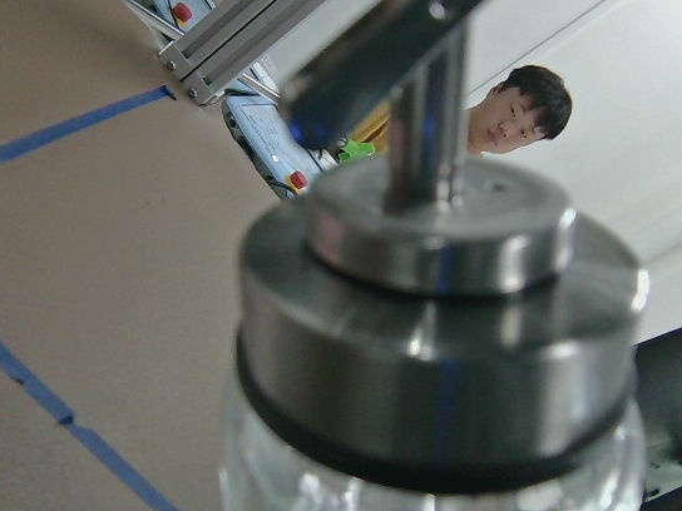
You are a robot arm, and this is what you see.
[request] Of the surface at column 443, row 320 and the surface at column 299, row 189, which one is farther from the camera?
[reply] The surface at column 299, row 189.
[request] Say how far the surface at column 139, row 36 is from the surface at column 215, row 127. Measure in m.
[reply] 0.114 m.
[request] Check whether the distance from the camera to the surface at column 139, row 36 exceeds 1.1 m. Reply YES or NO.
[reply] NO.
